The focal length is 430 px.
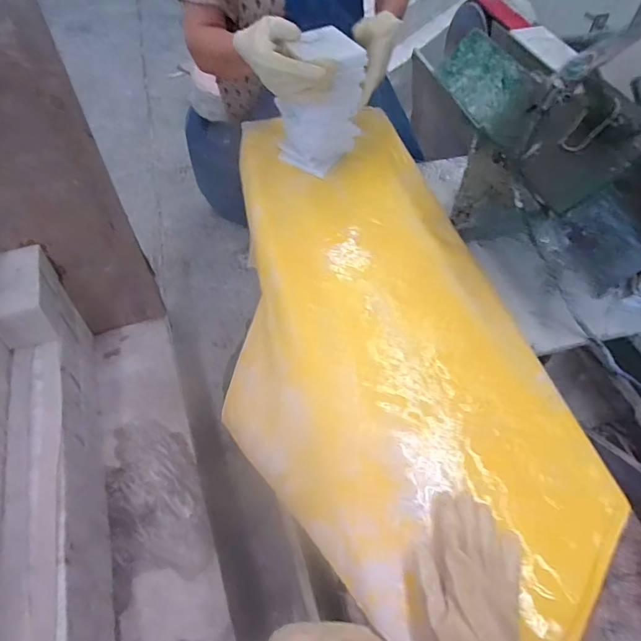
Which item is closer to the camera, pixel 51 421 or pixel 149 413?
pixel 51 421

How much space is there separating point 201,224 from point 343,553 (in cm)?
160.6

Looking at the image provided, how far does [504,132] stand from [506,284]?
0.284m

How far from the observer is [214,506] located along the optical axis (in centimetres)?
120.4

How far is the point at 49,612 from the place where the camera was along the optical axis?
67.9cm

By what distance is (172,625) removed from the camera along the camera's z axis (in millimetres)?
856

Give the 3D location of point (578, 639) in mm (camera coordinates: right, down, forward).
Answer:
(249, 308, 417)

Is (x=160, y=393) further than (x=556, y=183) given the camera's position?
Yes

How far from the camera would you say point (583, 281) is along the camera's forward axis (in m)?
0.765

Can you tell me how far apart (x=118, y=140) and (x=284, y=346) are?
2.073 m

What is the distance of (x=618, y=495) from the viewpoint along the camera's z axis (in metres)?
0.482

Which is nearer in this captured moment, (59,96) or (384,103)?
(59,96)

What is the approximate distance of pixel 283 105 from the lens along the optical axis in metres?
0.743

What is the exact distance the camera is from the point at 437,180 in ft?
3.006

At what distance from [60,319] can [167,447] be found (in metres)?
0.410

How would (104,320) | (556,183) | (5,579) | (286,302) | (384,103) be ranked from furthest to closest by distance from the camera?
(104,320) > (384,103) > (5,579) > (286,302) > (556,183)

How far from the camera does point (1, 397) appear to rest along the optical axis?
899mm

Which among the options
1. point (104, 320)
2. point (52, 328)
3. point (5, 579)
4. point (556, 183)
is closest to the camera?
point (556, 183)

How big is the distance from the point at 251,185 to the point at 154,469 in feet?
2.336

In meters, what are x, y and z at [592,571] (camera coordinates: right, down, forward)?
(0.283, 0.261, 0.449)

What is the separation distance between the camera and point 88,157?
1.016 metres

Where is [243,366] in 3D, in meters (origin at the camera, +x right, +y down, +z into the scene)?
(-0.128, 0.077, 0.718)

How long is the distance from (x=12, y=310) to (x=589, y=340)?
3.723 feet
